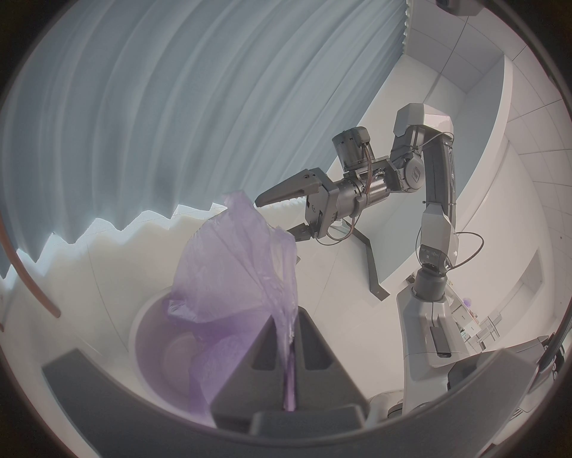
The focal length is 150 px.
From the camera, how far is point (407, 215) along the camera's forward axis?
4.276 feet

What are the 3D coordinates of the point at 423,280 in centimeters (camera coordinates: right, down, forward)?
(32.8, 12.0, 28.2)

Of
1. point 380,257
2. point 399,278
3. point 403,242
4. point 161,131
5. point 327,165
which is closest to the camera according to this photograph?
point 161,131

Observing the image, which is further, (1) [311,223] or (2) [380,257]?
(2) [380,257]

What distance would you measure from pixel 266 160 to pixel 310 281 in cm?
78.6

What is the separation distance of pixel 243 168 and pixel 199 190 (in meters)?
0.271

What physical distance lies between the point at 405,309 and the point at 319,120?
1.252 meters

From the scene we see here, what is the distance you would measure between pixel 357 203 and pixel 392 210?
1939 millimetres

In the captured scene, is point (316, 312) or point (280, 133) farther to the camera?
point (280, 133)

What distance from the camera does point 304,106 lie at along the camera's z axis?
2.667 ft

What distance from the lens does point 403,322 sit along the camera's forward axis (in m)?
0.271

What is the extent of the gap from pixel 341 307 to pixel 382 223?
1.479 meters

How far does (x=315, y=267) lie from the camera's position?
37.55 inches

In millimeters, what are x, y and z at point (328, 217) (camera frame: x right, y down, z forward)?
(56, -16, 202)

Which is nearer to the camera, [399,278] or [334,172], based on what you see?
[399,278]

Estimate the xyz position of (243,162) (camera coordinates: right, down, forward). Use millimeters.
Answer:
(-234, -369, 793)

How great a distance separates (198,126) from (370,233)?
208.0cm

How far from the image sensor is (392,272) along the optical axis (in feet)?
3.150

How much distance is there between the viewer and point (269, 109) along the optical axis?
66.0 cm

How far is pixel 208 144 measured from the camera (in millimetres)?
584

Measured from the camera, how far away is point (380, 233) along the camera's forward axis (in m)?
1.713

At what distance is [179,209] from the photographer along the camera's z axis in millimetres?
708

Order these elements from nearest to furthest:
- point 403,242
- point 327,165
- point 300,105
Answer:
point 300,105, point 403,242, point 327,165
